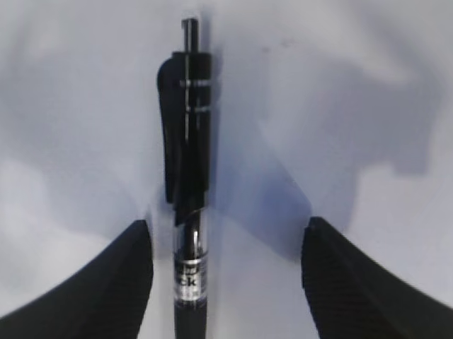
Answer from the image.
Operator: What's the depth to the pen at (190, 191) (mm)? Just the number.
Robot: 109
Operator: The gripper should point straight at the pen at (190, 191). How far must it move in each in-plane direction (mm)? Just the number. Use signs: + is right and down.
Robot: (-11, -18)
